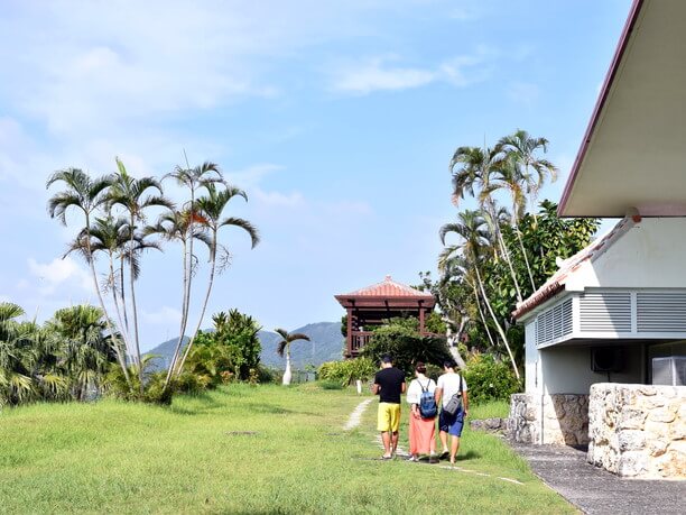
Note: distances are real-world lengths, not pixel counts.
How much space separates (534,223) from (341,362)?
65.8 feet

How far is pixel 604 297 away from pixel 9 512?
9.34 m

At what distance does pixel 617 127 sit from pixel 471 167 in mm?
15379

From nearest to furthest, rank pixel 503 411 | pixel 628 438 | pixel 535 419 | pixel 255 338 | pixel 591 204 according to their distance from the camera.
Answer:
pixel 628 438, pixel 591 204, pixel 535 419, pixel 503 411, pixel 255 338

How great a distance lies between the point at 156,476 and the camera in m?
11.4

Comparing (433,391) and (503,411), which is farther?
(503,411)

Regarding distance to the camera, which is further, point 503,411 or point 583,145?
point 503,411

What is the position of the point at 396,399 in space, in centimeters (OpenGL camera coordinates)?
(81, -215, -1447)

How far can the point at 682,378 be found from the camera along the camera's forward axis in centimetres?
1278

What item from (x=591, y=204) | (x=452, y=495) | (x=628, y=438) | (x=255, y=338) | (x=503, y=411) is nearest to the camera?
(x=452, y=495)

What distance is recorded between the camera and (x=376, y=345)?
4250cm

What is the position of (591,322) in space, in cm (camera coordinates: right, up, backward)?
(382, -100, -1471)

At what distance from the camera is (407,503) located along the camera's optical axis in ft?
31.3

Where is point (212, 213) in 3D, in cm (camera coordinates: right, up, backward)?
(-335, 112, -2452)

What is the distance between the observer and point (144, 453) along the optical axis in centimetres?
1411

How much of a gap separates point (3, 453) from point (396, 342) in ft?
94.4

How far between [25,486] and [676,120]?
9.16m

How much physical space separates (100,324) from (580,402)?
13.7 m

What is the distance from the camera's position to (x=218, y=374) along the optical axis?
112 feet

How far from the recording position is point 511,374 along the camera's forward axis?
26422 millimetres

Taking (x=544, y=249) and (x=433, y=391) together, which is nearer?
(x=433, y=391)

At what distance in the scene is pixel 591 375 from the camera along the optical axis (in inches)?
718

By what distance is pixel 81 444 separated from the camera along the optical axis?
15.6 meters
